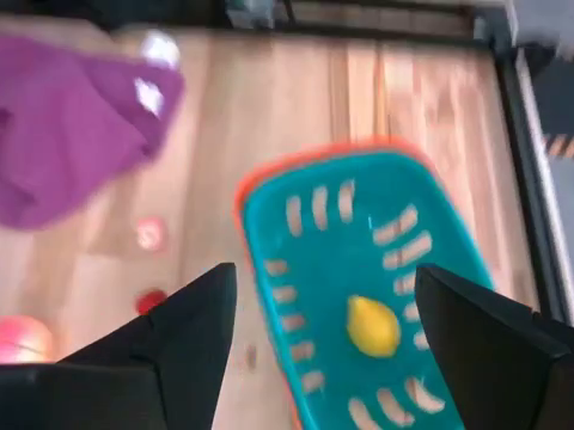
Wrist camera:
Can you estimate how wide the yellow toy lemon actually is? [inches] Number only.
1.9
Find the depth of the yellow toy lemon. [inches] Number only.
14.1
